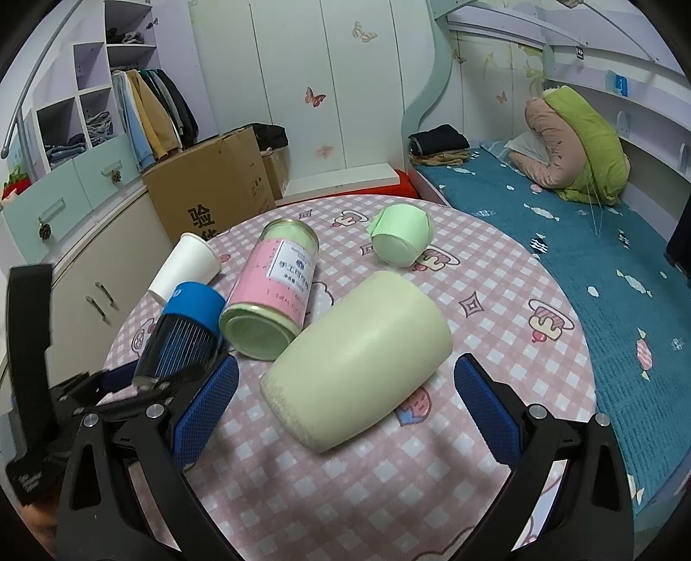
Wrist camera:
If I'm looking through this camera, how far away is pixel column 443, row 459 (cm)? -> Approximately 13.4 cm
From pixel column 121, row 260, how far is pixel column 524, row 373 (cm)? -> Approximately 110.6 cm
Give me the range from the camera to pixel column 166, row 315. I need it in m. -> Approximately 0.186 m
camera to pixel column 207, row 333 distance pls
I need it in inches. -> Approximately 7.7 in
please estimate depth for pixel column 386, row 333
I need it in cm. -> Approximately 13.6 cm
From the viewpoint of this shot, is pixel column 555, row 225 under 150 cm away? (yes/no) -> Yes
